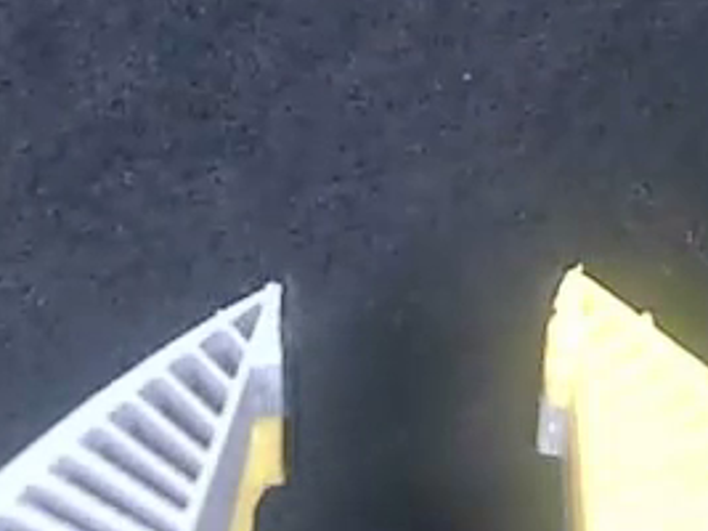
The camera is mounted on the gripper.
Where along the depth axis is the spot at pixel [19, 303], counting from the camera in metres? -> The distance from the camera to the spot at pixel [19, 303] comes out to 0.151 m.
Tell me the distance from the camera to the spot at pixel [404, 221]. Answer in metres. -> Judging by eye, the spot at pixel [404, 221] is 0.159 m from the camera.
In this image, is the spot at pixel [510, 447] over 0.08 m away from the camera? (yes/no) -> Yes.
Give the depth of the spot at pixel [584, 471] relative to the camera. Answer in metres. -> In camera coordinates, the spot at pixel [584, 471] has a depth of 0.103 m.
Checking: how far is the spot at pixel [494, 346] from my camera right now in metres? -> The image puts the spot at pixel [494, 346] at a depth of 0.161 m.
Checking: how far is the spot at pixel [300, 351] from my camera right now in metres? -> The camera sees the spot at pixel [300, 351] at a depth of 0.157 m.
Please tell me the depth of the spot at pixel [351, 242] as seen from the camera. Answer in metres. -> From the viewpoint of this photo, the spot at pixel [351, 242] is 0.158 m away.
